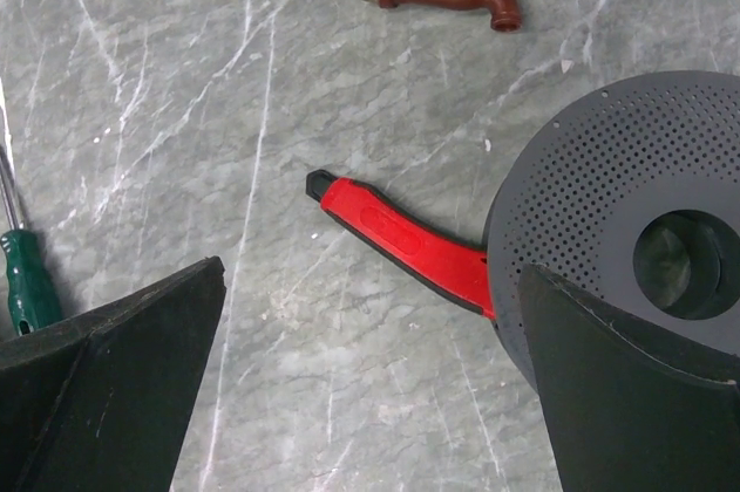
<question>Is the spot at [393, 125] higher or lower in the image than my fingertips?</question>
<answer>In the image, the spot at [393, 125] appears higher than the fingertips.</answer>
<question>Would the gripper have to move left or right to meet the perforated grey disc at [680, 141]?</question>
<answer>Right, I think.</answer>
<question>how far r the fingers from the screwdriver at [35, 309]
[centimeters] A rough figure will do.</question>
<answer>approx 30 centimeters</answer>
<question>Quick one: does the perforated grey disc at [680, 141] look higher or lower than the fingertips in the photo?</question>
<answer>In the photo, the perforated grey disc at [680, 141] appears higher than the fingertips.</answer>
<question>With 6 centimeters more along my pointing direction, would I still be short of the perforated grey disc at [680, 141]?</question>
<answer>yes</answer>
